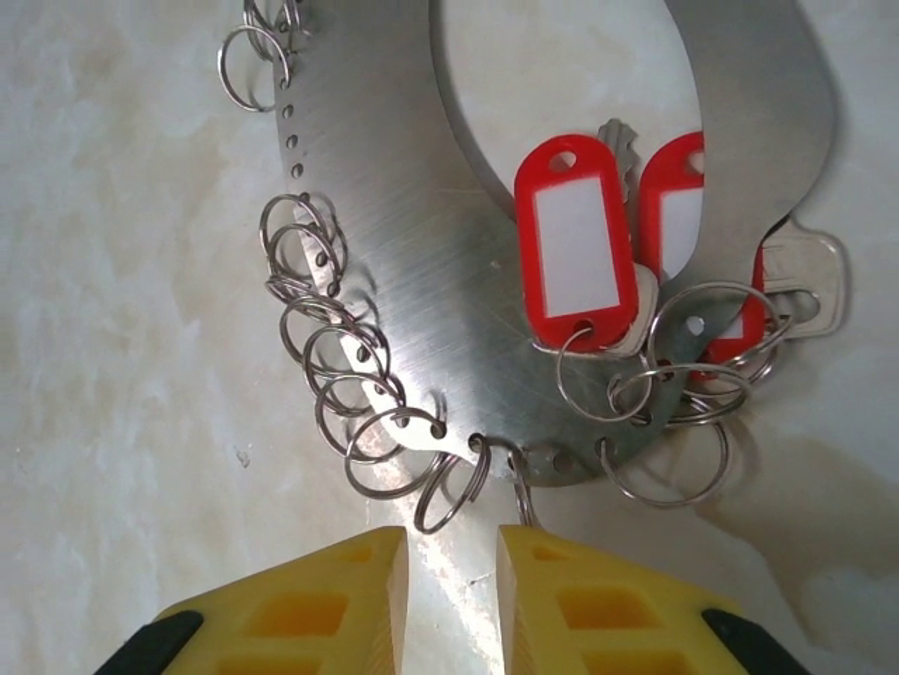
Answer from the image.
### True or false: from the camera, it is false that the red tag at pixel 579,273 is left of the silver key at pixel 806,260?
false

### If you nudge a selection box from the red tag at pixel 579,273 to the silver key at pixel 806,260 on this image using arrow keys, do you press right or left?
right

